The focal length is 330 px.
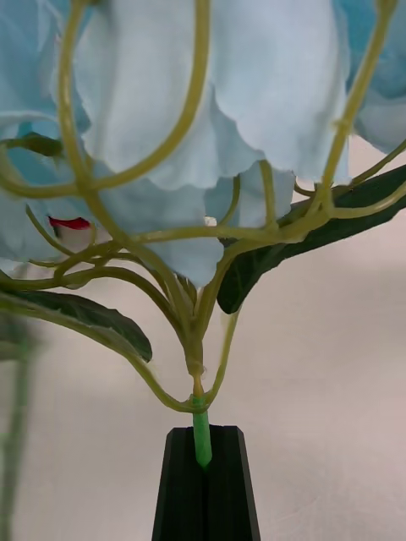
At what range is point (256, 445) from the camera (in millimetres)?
187

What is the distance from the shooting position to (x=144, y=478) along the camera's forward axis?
0.19 meters

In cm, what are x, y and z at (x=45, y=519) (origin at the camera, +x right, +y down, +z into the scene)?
(-9.0, 14.5, 19.2)

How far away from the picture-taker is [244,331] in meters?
0.19

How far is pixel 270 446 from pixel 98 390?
0.339 feet

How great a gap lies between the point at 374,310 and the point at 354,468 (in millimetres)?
89

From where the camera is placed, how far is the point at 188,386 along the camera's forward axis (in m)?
0.19

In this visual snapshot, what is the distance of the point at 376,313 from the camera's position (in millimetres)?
187

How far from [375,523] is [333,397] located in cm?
7.1

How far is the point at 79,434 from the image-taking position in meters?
0.19

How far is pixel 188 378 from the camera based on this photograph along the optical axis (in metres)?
0.19

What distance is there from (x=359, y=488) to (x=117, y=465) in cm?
13.6

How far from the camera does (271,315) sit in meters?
0.19

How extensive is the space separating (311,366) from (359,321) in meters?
0.04

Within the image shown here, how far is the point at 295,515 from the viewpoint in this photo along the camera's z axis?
0.18 metres

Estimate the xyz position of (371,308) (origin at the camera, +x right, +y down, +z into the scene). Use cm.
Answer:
(9.8, 2.1, 18.7)

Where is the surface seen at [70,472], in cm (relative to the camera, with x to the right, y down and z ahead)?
(-7.5, 11.8, 19.3)

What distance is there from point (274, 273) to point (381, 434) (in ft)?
0.35
